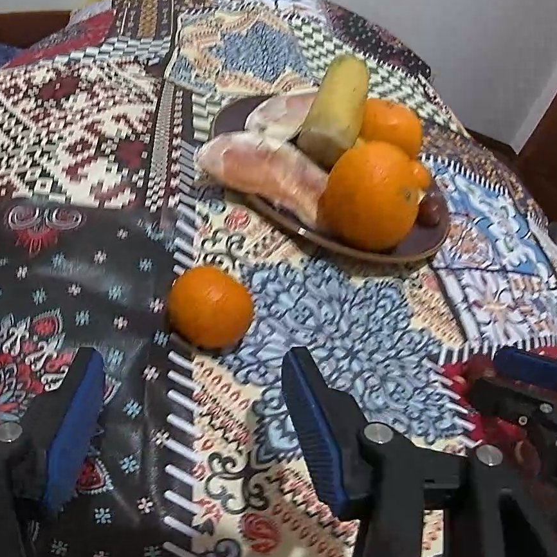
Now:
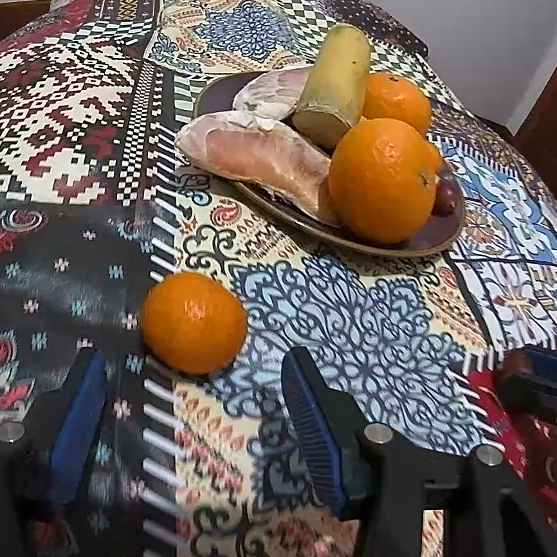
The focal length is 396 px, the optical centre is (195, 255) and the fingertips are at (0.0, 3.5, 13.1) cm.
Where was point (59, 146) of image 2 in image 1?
[94, 156]
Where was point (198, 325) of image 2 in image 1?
[215, 306]
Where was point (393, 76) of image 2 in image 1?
[390, 101]
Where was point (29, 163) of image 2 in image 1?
[68, 170]
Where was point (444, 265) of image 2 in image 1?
[427, 271]
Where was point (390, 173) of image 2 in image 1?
[378, 190]
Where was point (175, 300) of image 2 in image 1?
[194, 288]
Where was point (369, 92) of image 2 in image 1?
[366, 117]
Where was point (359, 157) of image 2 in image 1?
[352, 175]
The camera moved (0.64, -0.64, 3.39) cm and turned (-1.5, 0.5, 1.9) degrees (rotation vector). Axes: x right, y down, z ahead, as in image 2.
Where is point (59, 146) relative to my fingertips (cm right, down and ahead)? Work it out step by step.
Match in image 1: (94, 156)
Lens distortion: too large to triangulate
Depth by eye: about 19.5 cm
Right of the camera: about -7.2 cm
Down from the camera: about -5.8 cm
From the fingertips = (right, down, depth) - fingertips = (-7.2, -5.8, 19.5) - (0.0, 3.5, 13.1) = (-7.2, -9.3, 6.4) cm
If I closed now, would that point be between the fingertips? no
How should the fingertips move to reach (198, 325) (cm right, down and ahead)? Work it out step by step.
Match in image 1: (215, 306)
Lens distortion: small
Corrected for the turn = (215, 306) rotated by (1.5, -0.5, -1.9) degrees = (213, 295)
Shift in y = 295 - 325 = -30 px
Pixels from centre = 295 - 255 = 40 px
Depth = (focal length * move down - pixels from centre * move ahead) / shift = (396 * (-0.64) - 40 * 3.39) / (-30) = (-253.44 - 135.6) / (-30) = -389.04 / (-30) = 13.0 cm
Right of the camera = (x - centre x) * depth / focal length = (198 - 195) * 13.0 / 396 = 0.1 cm
Down from the camera = (y - centre y) * depth / focal length = (325 - 255) * 13.0 / 396 = 2.3 cm
From the fingertips = (right, down, depth) - fingertips = (0.1, 2.3, 13.0) - (0.0, 3.5, 13.1) = (0.1, -1.2, -0.1) cm
If I closed now, would that point be between the fingertips? maybe
